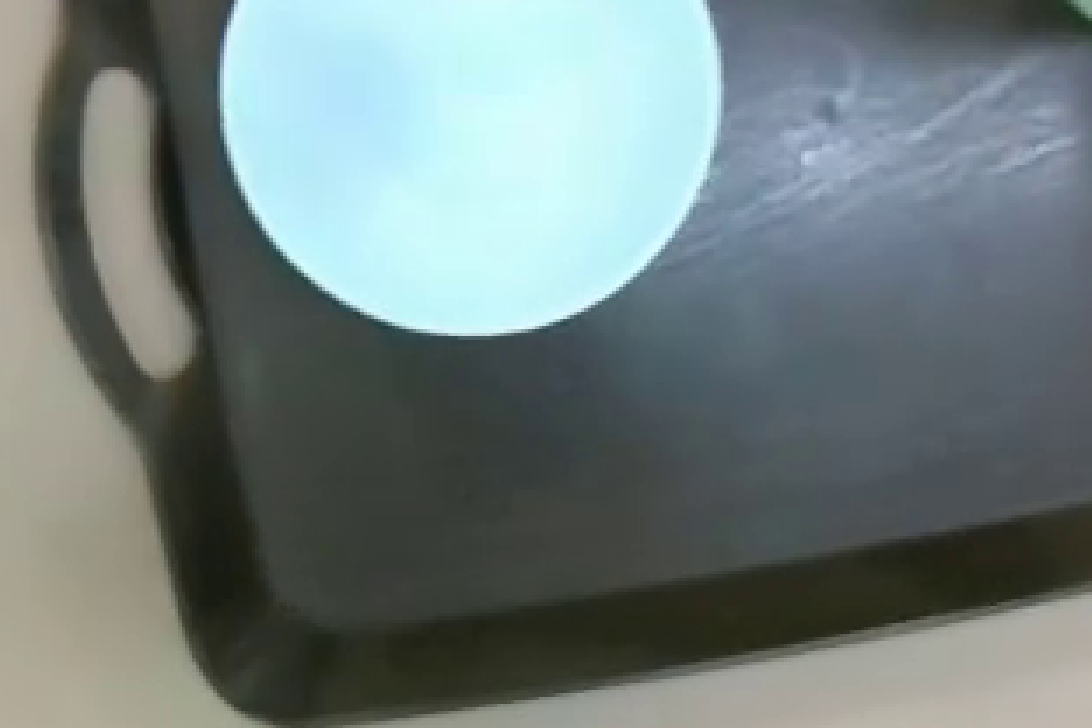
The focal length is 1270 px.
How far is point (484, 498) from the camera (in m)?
0.36
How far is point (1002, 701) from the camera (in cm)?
39.7
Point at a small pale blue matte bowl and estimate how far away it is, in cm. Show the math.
Pixel: (467, 47)
Edge pixels: (222, 89), (719, 89)
Span in the image = 719 - 222 = 497 px
Actual span ≈ 12.6 cm
Distance = focal length · actual span / span in the image = 1270 · 12.6 / 497 = 32.2 cm
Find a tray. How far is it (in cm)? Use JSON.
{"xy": [1034, 309], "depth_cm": 37.3}
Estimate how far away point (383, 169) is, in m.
0.32
